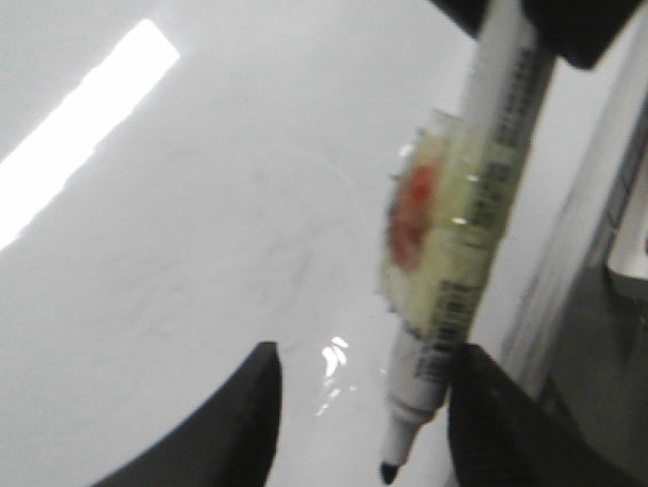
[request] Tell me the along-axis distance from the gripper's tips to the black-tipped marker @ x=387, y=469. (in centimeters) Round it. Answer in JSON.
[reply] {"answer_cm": 1}
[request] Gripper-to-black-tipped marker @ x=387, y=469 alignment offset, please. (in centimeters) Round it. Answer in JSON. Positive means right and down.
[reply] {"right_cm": 1, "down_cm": 3}
